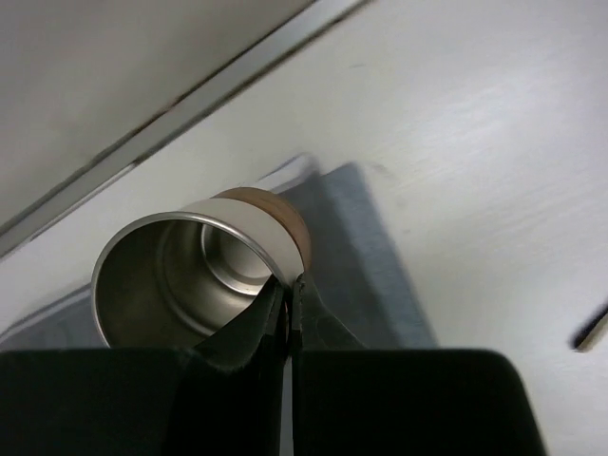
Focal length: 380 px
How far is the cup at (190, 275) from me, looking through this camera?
7.4 inches
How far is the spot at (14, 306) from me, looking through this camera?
18.6 inches
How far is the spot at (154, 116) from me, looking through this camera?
14.7 inches
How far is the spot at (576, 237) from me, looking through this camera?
10.3 inches
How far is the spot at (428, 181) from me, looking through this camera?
11.5 inches
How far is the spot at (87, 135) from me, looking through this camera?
14.1 inches
